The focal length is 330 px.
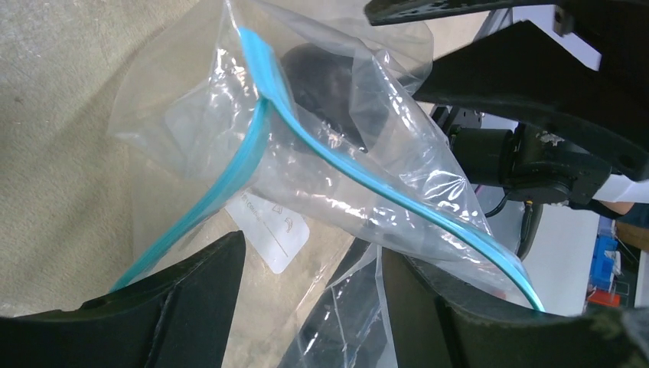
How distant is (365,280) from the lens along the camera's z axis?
294 millimetres

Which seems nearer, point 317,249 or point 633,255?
point 317,249

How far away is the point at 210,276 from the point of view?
0.104 metres

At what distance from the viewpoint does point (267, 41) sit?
0.180 metres

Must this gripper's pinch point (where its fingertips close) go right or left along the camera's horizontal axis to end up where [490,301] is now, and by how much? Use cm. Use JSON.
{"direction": "right", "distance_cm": 4.5}

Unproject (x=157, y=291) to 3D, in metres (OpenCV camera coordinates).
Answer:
(-0.042, 0.026, 0.081)

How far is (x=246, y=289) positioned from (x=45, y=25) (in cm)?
15.3

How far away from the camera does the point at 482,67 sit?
0.165 m

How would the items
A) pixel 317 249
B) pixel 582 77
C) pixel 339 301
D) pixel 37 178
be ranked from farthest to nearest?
pixel 339 301 → pixel 317 249 → pixel 582 77 → pixel 37 178

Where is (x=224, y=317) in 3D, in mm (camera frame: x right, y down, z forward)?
(-38, 48, 120)

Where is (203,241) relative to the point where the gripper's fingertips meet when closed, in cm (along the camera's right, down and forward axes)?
(-5.8, 0.5, 2.4)

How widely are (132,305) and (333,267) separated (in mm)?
200

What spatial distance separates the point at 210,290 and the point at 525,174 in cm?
30.0

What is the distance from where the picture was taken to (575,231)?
2.260 meters

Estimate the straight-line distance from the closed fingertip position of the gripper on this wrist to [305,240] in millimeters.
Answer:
86

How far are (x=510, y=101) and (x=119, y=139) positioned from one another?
0.173 m

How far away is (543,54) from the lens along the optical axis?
0.153 metres

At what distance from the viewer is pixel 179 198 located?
0.521 ft

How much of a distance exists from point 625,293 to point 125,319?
311.8cm

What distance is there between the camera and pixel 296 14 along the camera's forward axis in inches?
7.36

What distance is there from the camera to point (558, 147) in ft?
0.932

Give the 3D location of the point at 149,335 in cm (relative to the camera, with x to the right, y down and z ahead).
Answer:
(-3.8, 3.2, 7.0)

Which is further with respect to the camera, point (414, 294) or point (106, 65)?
point (106, 65)

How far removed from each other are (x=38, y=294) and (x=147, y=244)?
1.59 inches

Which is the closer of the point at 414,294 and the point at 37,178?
the point at 414,294

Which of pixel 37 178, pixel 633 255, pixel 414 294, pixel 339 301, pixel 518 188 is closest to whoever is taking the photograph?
pixel 414 294

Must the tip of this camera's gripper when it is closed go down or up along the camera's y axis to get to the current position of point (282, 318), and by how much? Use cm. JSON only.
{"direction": "down", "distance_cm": 6.7}
